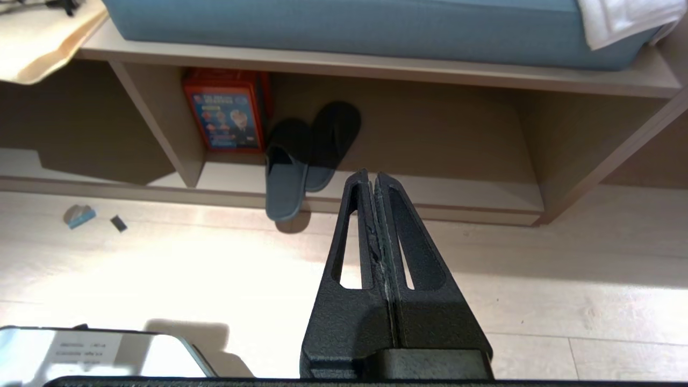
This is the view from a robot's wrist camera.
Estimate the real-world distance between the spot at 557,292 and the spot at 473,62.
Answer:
56.8 cm
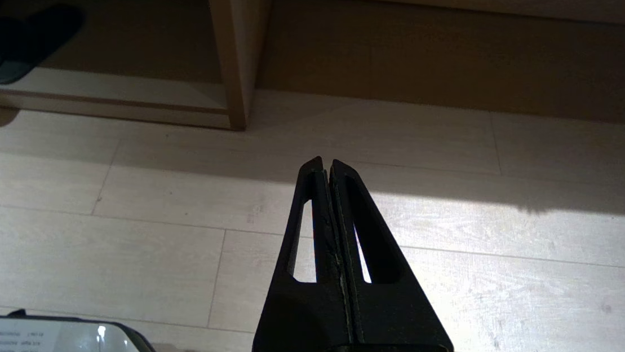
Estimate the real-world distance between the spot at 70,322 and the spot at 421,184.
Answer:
71.1 cm
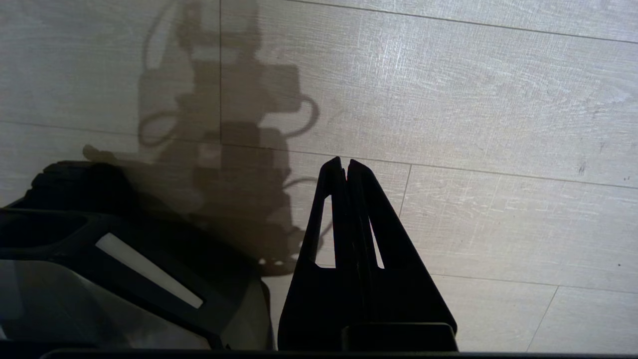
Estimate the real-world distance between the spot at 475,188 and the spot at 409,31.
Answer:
25.6 cm
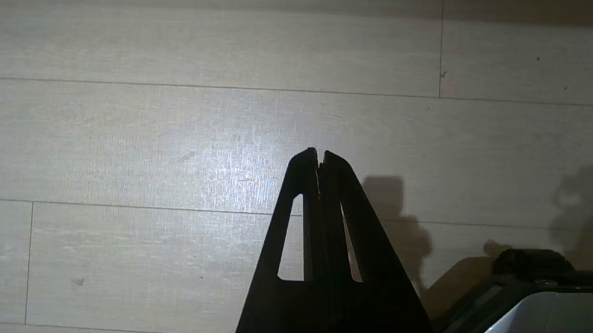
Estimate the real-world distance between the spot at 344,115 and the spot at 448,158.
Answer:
18.0 cm
